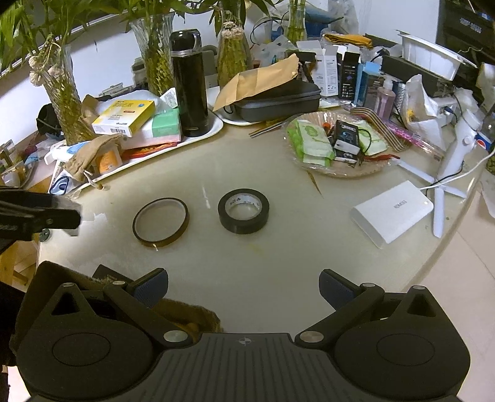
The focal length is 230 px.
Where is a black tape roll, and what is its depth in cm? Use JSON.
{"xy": [243, 196], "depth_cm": 35.0}
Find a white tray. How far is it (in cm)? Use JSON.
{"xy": [217, 126], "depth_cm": 50.3}
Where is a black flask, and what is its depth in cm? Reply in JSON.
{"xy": [184, 42], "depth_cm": 33.4}
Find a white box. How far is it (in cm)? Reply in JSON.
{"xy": [394, 211], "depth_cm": 30.7}
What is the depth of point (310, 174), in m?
0.398
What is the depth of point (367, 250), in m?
0.293
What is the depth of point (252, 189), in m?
0.352
